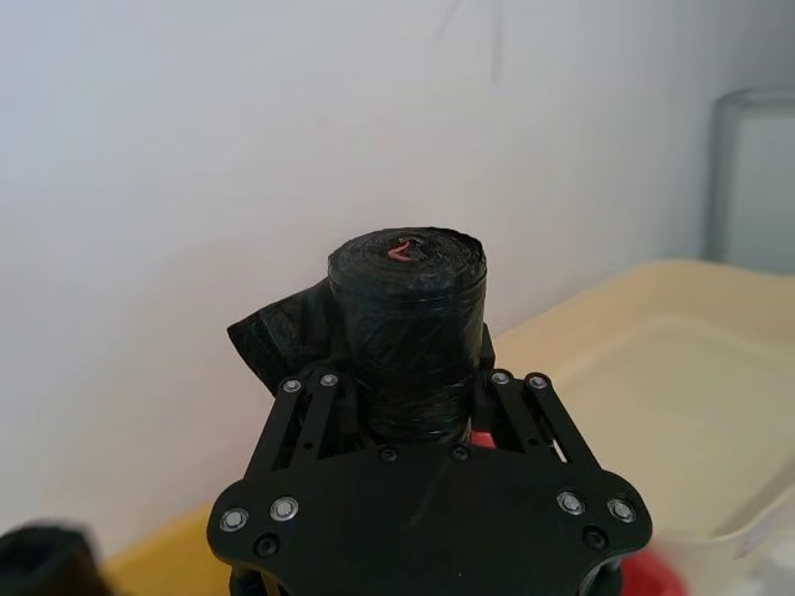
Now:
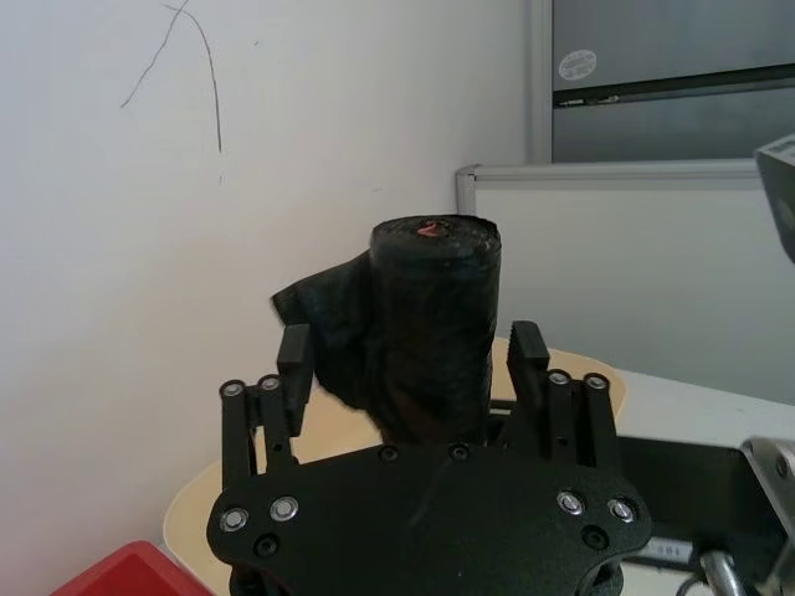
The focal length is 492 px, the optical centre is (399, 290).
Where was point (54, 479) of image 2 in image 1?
hidden
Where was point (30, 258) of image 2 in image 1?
[360, 173]
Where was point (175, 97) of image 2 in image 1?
[463, 35]
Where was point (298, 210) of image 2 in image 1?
[551, 137]
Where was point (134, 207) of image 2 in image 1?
[427, 133]
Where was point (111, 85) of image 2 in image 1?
[420, 29]
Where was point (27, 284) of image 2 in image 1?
[357, 193]
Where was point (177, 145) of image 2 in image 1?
[461, 79]
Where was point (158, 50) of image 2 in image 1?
out of view
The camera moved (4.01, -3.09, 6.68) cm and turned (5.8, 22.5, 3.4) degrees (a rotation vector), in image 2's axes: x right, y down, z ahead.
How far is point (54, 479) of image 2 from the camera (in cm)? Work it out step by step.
In image 1: hidden, so can't triangulate
Depth by eye ≈ 36.0 cm
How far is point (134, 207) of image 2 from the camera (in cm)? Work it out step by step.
In image 1: (427, 133)
Lens distortion: small
Without the rotation = (427, 133) rotated by (-5.8, -22.5, -3.4) degrees = (221, 184)
Parallax in x = 221 − 134 = 87 px
Pixels from centre = 221 − 399 = -178 px
Depth = (focal length × move right − pixels from centre × move ahead) / parallax = (492 × 4.01 − (-178) × 6.68) / 87 = (1972.92 − (-1189.04)) / 87 = 3161.96 / 87 = 36.3 cm
